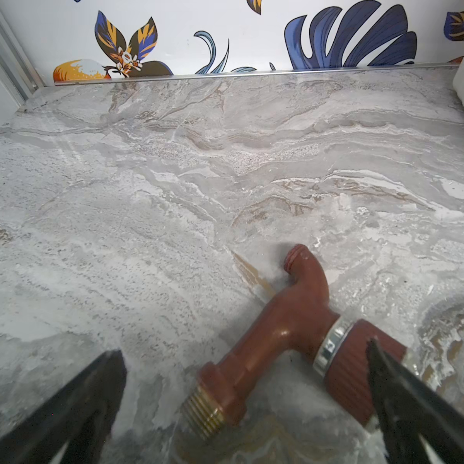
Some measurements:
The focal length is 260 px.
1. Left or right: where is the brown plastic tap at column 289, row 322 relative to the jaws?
That's right.
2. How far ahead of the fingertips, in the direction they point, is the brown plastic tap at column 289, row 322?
I'd say 1.4 in.
